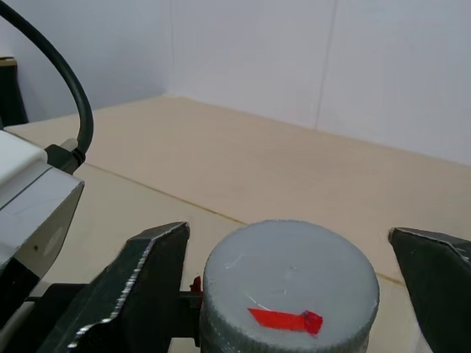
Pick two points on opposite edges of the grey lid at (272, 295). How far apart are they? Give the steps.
Physical size ≈ 4.3 cm
Endpoints: (203, 283), (376, 314)
Size in pixels = √((376 − 203)² + (314 − 283)²) = 176 px
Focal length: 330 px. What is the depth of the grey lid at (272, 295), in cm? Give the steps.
Depth = focal length × physical size / size in pixels = 330 × 4.3 / 176 = 8.1 cm
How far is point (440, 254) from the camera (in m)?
0.077
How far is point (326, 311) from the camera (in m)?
0.075
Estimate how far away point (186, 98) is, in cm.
78.5
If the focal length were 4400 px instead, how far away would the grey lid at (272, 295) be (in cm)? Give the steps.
Depth = focal length × physical size / size in pixels = 4400 × 4.3 / 176 = 107.5 cm
